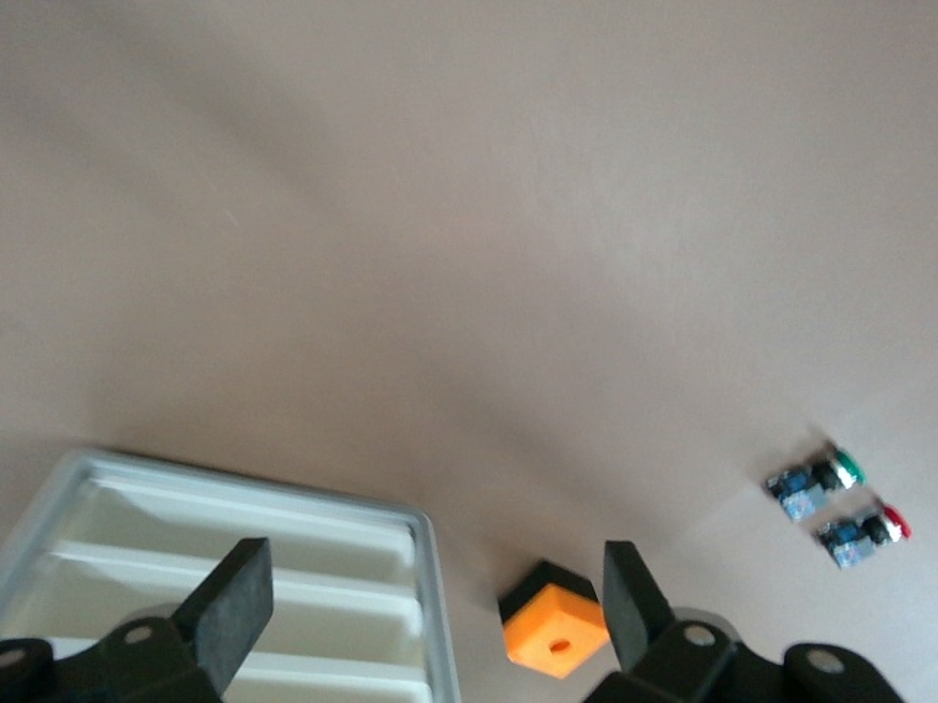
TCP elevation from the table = 267 mm.
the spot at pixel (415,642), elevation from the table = 117 mm.
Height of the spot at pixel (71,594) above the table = 114 mm.
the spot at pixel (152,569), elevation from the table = 94 mm.
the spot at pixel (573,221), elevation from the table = 0 mm.
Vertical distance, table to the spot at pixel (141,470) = 16 mm.
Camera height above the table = 380 mm.
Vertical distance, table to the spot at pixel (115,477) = 23 mm.
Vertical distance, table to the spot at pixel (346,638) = 117 mm.
